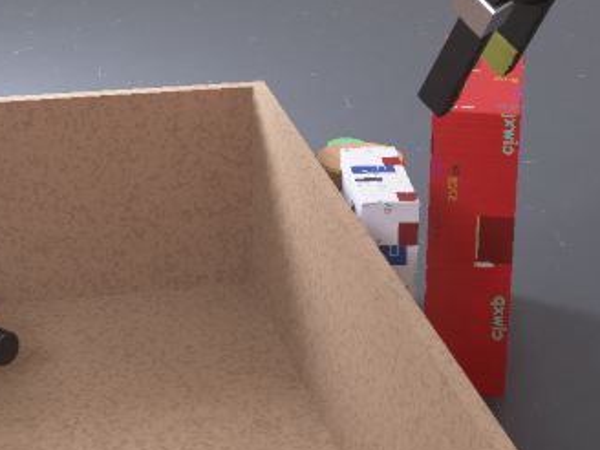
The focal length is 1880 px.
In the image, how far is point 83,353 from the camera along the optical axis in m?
1.392

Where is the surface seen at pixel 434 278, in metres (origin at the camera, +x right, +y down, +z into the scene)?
(0.094, 0.038, 1.315)

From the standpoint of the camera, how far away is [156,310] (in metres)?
1.464

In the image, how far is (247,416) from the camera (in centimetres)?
130.6

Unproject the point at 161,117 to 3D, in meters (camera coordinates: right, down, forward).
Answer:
(-0.106, -0.082, 1.441)

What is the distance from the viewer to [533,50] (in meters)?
2.121

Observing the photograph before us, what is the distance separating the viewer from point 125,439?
1273mm

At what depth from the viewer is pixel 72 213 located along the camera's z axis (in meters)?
1.453

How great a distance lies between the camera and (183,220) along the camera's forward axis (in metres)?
1.477

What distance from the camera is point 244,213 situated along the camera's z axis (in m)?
1.487

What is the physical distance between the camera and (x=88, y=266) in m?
1.473

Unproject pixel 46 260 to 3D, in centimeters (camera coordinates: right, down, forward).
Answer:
(-19.7, 2.8, 146.3)
